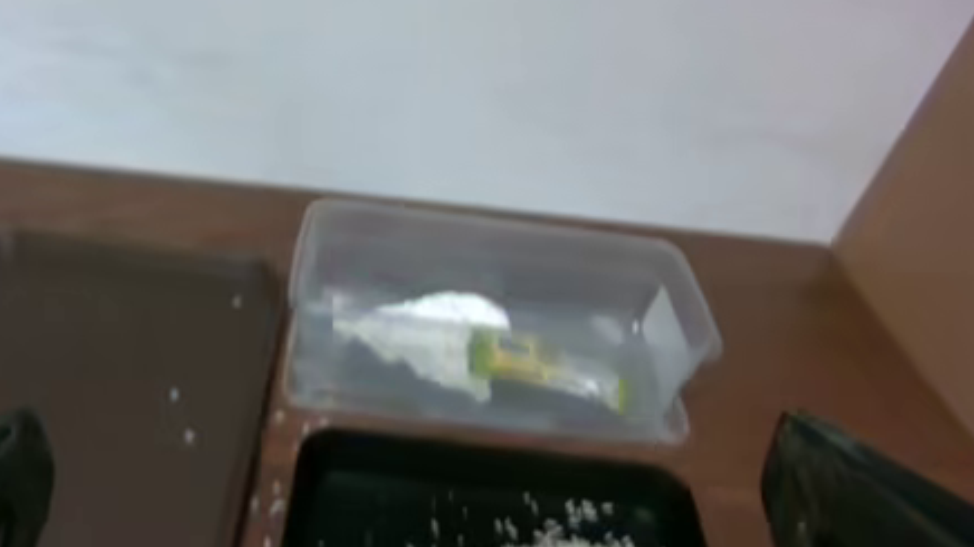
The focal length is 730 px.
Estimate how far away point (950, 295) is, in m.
0.664
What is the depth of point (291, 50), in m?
0.708
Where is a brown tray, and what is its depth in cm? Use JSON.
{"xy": [99, 333], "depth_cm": 59.1}
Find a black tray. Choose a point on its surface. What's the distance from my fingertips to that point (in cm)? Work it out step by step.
Where the fingertips would meet: pixel (396, 472), depth: about 9.5 cm
Black tray: pixel (387, 487), depth: about 50.7 cm
Forward = object depth - fingertip depth = 50.7 - 9.5 = 41.2 cm
Right of the fingertips: about -0.7 cm
Down from the fingertips: about 16.3 cm
Total distance = sqrt(forward^2 + right^2 + down^2) = sqrt(41.2^2 + (-0.7)^2 + 16.3^2) = 44.3 cm
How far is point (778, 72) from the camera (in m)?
0.716
